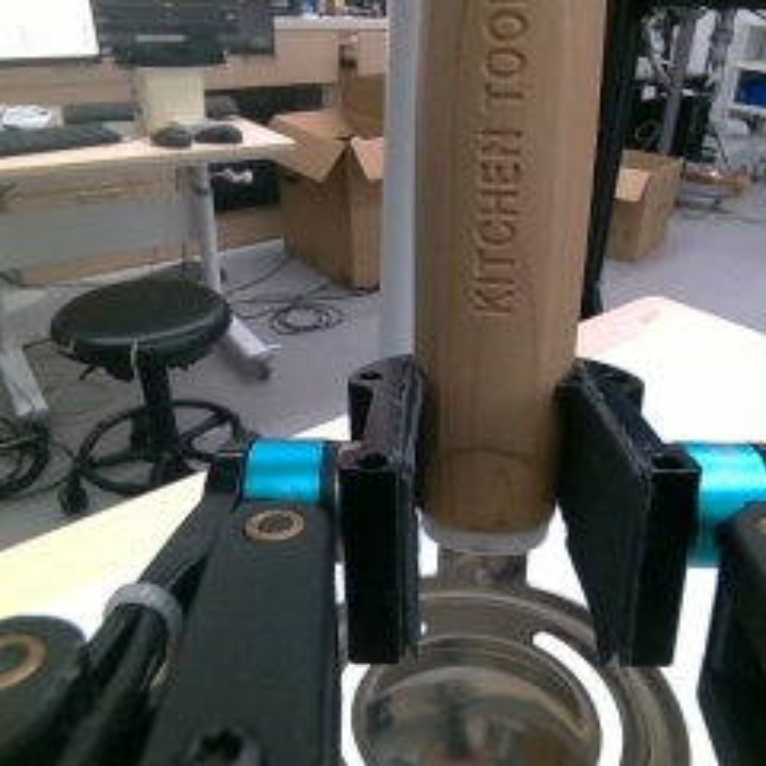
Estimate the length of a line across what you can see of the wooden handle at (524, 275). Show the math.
True span ≈ 2.3 cm
Edge pixels: (417, 270), (583, 279)
Apparent span = √((583 - 417)² + (279 - 270)²) = 166 px
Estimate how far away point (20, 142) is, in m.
1.394
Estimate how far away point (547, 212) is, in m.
0.089
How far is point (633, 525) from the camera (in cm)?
7.6
